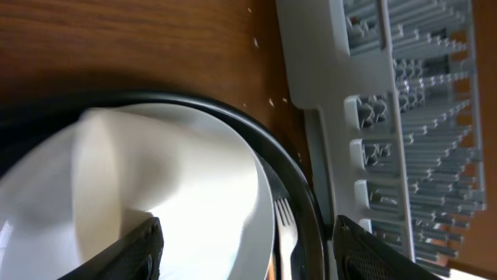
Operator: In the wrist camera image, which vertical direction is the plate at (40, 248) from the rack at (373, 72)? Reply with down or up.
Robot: down
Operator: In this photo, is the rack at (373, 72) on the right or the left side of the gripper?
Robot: right
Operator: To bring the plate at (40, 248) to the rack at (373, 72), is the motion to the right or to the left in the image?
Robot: right
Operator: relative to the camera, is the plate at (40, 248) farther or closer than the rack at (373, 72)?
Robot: closer
